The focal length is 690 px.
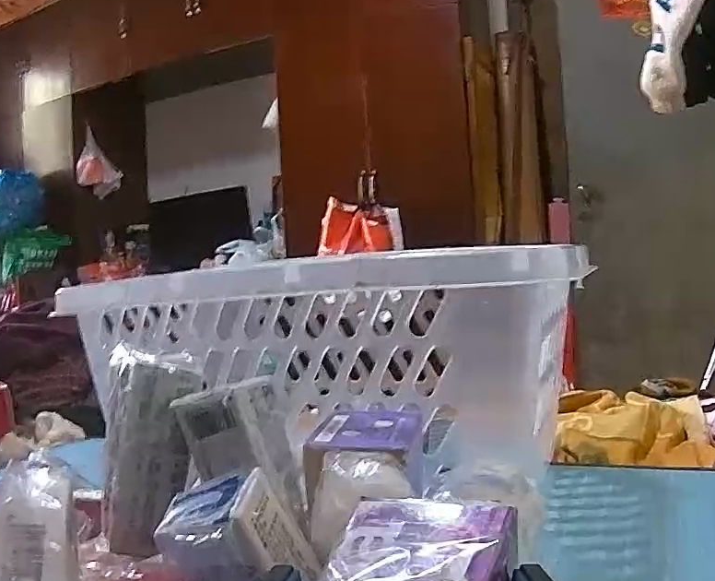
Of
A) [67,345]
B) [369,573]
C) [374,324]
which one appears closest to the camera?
[369,573]

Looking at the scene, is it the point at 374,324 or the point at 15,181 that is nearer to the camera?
the point at 374,324

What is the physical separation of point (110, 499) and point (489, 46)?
9.220 feet

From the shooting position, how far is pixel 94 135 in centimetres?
331.2

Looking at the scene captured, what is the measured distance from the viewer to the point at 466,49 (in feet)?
8.186

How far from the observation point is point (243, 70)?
3154mm

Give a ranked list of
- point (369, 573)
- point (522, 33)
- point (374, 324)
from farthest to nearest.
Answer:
point (522, 33)
point (374, 324)
point (369, 573)

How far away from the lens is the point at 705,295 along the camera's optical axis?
2492mm

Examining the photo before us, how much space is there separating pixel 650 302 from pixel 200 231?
205.6cm

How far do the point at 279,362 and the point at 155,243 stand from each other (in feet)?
10.525

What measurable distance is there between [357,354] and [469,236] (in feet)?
7.471

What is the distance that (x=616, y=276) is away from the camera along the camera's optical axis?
2.621 m

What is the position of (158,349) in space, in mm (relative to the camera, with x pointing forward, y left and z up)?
(345, 103, -28)

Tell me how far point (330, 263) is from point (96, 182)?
10.841 ft

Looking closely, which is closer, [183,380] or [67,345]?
[183,380]

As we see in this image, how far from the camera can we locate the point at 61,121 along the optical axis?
3253mm

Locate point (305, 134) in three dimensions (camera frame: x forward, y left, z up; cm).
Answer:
(272.7, 21.2, 63.4)

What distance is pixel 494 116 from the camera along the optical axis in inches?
106.94

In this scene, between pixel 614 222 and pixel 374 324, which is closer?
pixel 374 324

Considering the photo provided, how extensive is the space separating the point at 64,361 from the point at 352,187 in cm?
148.0

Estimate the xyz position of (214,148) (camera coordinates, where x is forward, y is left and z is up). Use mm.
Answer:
(3413, 726, 734)

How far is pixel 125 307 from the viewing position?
1.125 feet

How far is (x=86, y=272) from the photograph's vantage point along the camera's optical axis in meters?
3.229
